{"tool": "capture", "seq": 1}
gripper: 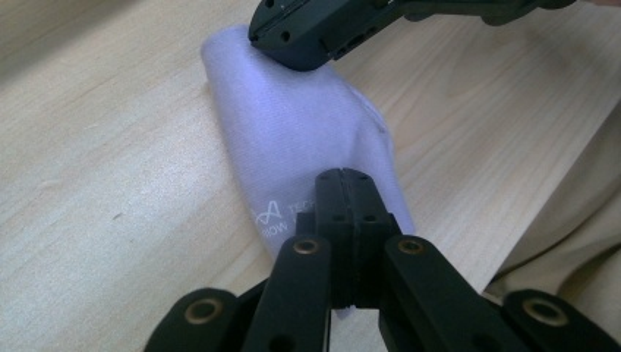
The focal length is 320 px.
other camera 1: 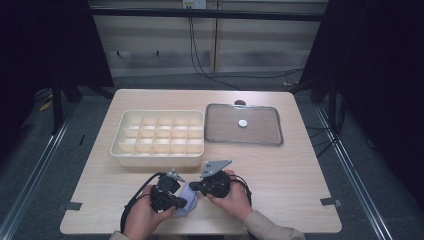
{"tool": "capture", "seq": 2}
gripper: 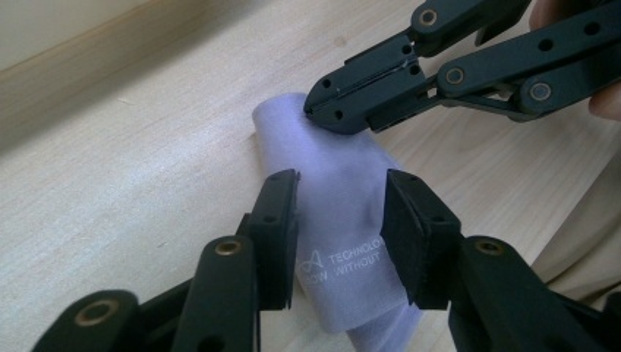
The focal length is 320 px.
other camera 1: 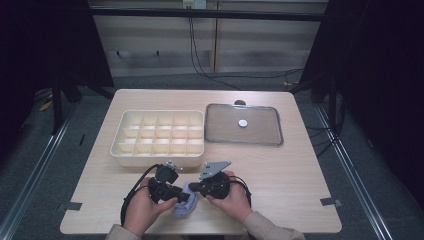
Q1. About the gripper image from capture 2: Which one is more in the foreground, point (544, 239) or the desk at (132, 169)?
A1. desk at (132, 169)

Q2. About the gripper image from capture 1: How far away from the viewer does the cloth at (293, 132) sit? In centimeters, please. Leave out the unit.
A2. 9.3

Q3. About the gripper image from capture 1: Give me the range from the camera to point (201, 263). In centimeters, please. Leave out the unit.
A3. 11.6

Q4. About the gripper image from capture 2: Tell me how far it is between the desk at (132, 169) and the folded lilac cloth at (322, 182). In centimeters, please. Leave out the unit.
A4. 7.7

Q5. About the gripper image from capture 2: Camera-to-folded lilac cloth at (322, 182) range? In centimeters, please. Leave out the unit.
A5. 10.2

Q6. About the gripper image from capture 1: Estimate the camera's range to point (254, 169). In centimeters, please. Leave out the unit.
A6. 9.1

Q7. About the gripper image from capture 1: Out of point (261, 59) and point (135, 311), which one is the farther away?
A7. point (135, 311)

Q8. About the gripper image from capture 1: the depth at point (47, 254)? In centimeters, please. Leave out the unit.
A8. 10.4

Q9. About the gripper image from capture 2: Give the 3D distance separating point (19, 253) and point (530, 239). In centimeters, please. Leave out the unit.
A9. 23.2

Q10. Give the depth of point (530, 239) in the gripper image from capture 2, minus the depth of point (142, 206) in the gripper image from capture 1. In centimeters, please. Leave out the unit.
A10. 6.0

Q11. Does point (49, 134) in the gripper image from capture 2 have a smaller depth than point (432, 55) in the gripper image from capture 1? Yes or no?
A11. Yes.

